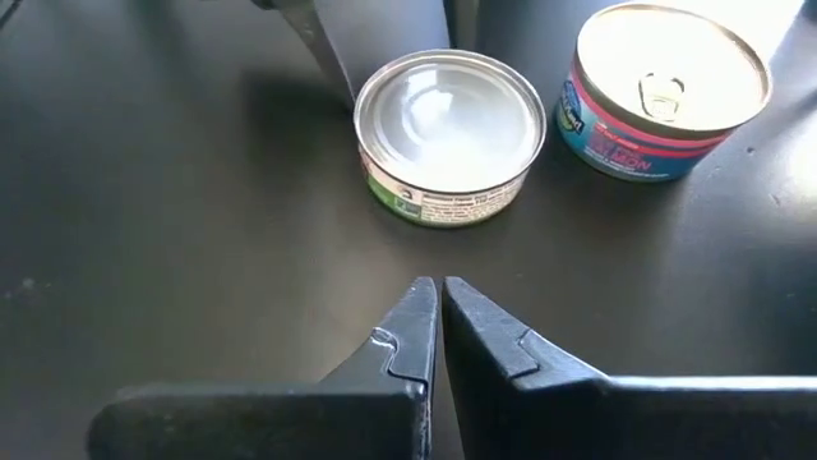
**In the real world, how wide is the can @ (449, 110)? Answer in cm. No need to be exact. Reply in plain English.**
A grasp on the can @ (449, 110) requires a jaw opening of about 8 centimeters.

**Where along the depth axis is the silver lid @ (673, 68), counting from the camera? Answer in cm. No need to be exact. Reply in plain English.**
The silver lid @ (673, 68) is at a depth of 19 centimeters.

